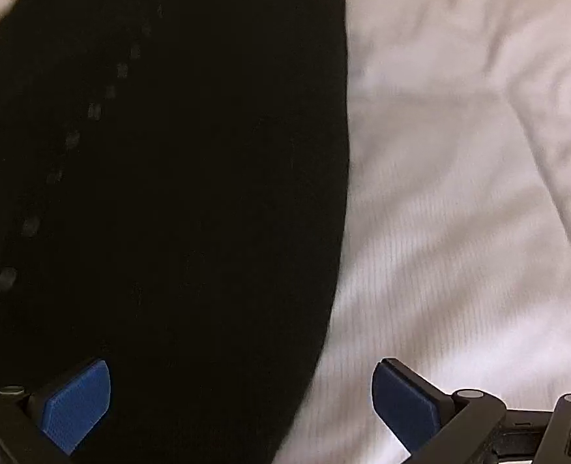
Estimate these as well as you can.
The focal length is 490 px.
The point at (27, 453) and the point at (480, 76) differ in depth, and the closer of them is the point at (27, 453).
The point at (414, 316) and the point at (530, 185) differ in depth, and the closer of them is the point at (414, 316).
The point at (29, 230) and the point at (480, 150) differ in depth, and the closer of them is the point at (29, 230).
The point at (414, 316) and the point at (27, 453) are 23.3 cm apart.
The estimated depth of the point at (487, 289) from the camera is 28.0 cm.
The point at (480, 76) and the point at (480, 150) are 14.3 cm apart.
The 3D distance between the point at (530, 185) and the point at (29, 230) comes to 37.1 cm.
